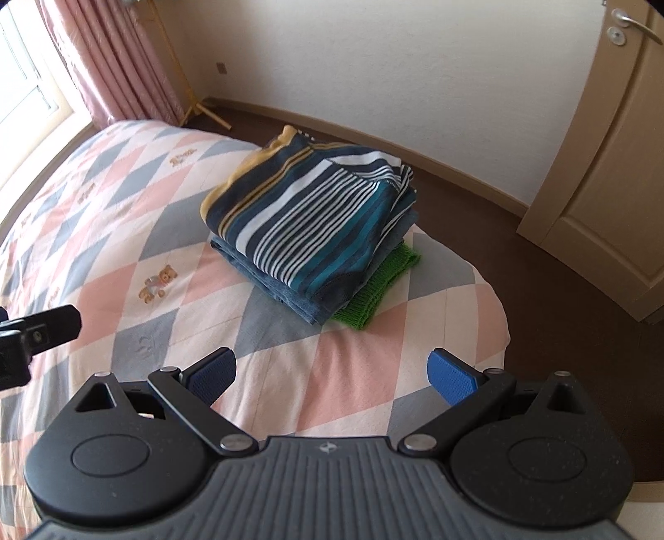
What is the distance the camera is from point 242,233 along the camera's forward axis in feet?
1.235

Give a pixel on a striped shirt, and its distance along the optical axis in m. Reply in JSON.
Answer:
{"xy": [316, 224], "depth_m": 0.371}

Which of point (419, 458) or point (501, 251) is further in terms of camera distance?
point (501, 251)

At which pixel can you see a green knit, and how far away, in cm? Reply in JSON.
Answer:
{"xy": [378, 287], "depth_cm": 42.6}

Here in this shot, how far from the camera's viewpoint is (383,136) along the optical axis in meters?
1.336

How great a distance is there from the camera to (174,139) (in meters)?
0.720

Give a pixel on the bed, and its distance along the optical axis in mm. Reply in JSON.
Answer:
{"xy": [477, 332], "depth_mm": 421}

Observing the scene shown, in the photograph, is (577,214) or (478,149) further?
(478,149)

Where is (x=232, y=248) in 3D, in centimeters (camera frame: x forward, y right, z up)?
(42.7, -13.9, 5.0)

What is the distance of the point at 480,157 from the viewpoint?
43.03 inches

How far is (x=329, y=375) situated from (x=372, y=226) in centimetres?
20.3

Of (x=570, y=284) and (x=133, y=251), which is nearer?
(x=133, y=251)

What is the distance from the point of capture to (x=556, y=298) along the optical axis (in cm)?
97.0

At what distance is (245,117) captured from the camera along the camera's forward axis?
1710 millimetres

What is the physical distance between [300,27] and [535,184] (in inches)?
47.59

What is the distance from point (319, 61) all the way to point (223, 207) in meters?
1.194

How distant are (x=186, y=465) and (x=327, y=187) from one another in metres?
0.378

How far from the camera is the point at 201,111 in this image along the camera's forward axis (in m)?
1.660

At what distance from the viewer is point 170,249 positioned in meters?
0.516

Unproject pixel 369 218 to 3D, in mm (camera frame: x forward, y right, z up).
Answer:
(363, 47, 77)

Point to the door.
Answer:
[614,187]
